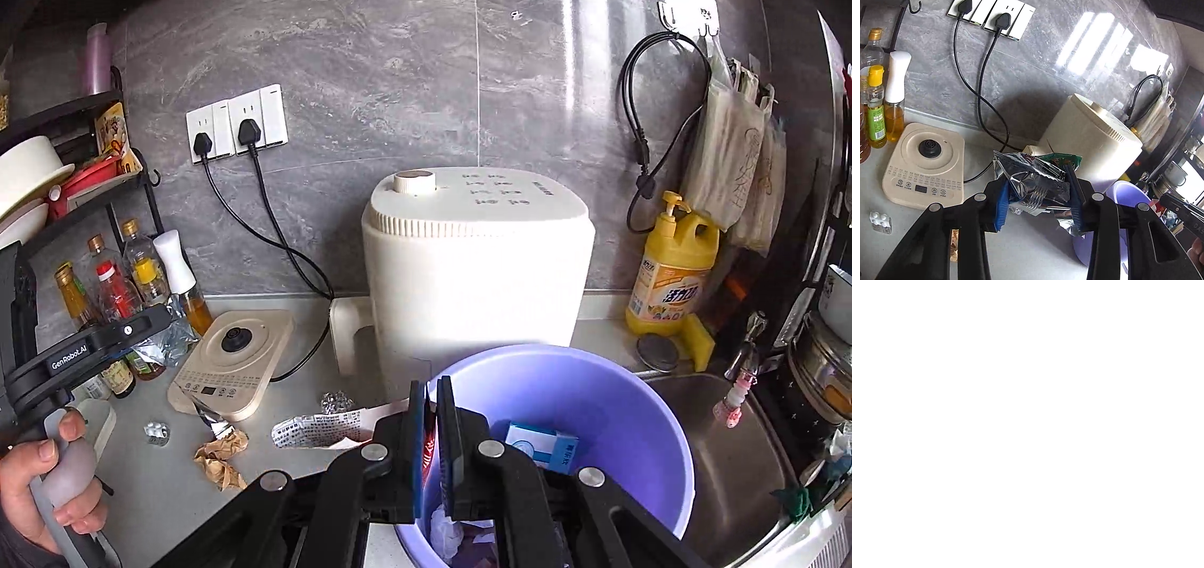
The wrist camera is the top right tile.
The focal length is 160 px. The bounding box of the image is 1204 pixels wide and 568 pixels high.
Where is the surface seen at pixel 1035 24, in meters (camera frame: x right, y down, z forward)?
(0.005, -0.255, 0.283)

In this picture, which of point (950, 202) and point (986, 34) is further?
point (986, 34)

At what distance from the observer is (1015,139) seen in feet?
1.556

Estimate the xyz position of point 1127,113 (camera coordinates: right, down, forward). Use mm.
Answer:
(385, -102, 544)

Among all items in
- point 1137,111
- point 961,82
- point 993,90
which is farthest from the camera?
point 1137,111

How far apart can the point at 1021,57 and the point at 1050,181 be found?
1.025 feet

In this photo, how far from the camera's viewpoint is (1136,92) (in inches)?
18.97

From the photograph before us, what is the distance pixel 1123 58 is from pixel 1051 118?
1.022 ft

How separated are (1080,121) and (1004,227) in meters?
0.260

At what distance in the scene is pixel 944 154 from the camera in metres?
0.315

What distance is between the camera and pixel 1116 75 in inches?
16.81

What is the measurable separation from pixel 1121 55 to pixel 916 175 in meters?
0.619

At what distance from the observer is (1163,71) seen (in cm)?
46.1

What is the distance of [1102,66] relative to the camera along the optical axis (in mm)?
393

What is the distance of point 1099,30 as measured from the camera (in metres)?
0.318

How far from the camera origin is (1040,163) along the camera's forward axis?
4.73 inches

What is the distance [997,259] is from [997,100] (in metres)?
0.357

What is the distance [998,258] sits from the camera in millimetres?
221

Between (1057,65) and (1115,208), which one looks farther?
(1057,65)

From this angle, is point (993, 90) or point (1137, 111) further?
point (1137, 111)

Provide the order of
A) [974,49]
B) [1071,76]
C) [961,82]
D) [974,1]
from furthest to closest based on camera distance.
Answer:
[1071,76] → [961,82] → [974,49] → [974,1]

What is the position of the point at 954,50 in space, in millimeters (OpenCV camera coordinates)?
(-165, -182, 259)

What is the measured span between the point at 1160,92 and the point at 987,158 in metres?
0.744
